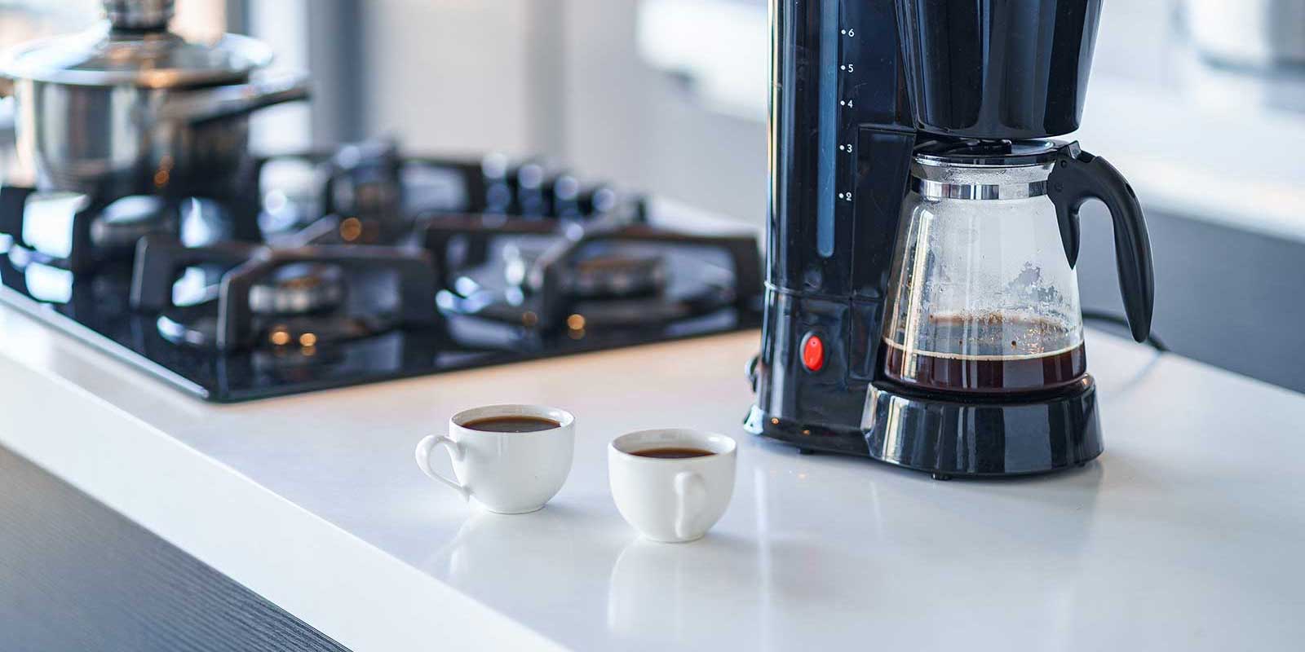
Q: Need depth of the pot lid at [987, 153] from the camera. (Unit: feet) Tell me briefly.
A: Close to 4.4ft.
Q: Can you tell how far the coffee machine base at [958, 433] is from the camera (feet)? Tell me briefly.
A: Roughly 4.4ft.
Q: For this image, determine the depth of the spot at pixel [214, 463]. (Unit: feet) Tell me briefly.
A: Somewhere near 4.4ft.
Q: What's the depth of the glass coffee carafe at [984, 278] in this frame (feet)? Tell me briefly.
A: The camera is 4.4ft from the glass coffee carafe at [984, 278].
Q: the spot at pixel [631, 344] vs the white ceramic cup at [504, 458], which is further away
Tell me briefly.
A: The more distant is the spot at pixel [631, 344].
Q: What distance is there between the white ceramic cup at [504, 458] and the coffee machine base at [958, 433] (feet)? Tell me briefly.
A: Somewhere around 0.9ft.
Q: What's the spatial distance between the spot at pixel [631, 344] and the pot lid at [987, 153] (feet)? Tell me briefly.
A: I get 1.3ft.
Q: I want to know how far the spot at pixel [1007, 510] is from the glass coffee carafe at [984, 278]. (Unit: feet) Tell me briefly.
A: ~0.5ft
